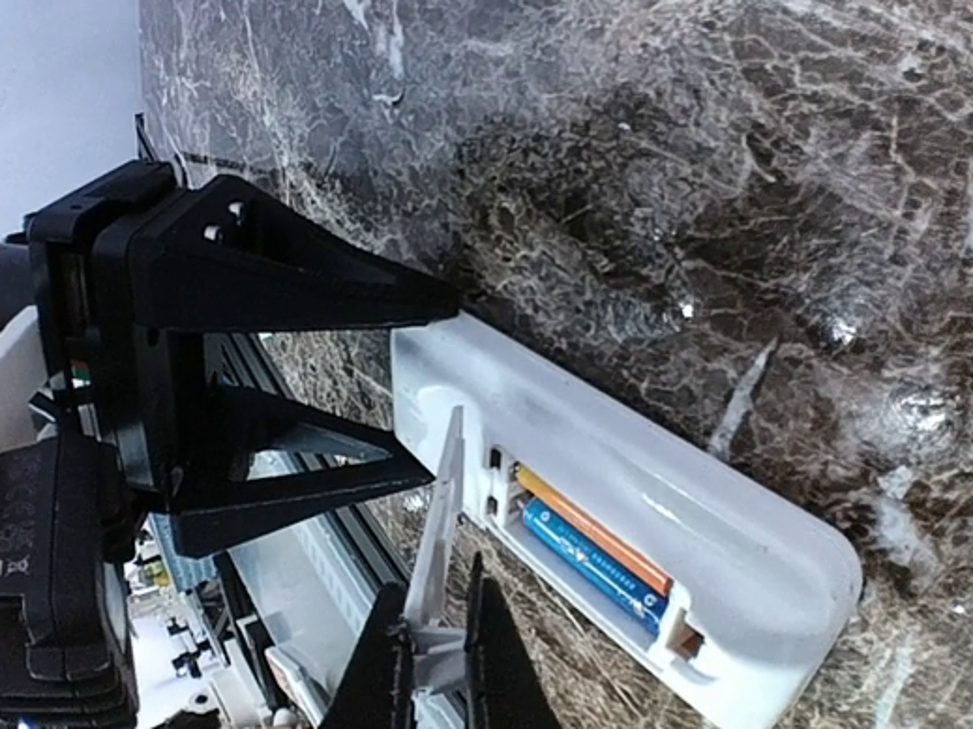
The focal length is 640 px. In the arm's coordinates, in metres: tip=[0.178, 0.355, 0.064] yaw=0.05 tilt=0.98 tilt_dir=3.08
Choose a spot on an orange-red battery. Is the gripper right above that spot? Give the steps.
Orange-red battery: at (589, 523)
Spot straight below the gripper: (592, 522)
Gap right in the image ≈ -0.002 m
Gap up in the image ≈ -0.004 m
Image right, in the arm's axes = (cos(yaw), sin(yaw)) = (cos(0.05), sin(0.05)) = (0.999, 0.050)
Image up, in the arm's axes = (-sin(yaw), cos(yaw)) = (-0.050, 0.999)
Move = gap right × image right + gap up × image up = -0.002 × (0.999, 0.050) + (-0.004) × (-0.050, 0.999) = (-0.002, -0.004) m
New position = tip + move = (0.178, 0.355) + (-0.002, -0.004) = (0.176, 0.351) m
Length of the move = √((-0.002)² + (-0.004)²) = 0.004 m
Lined up (within 0.02 m)? 0.004 < 0.02, so yes
